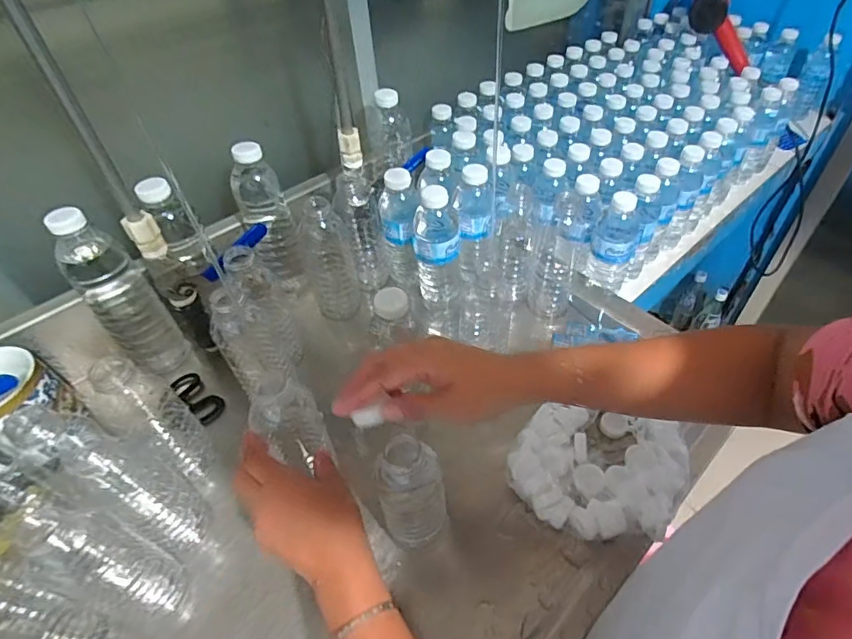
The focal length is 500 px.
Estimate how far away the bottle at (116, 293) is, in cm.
56.7
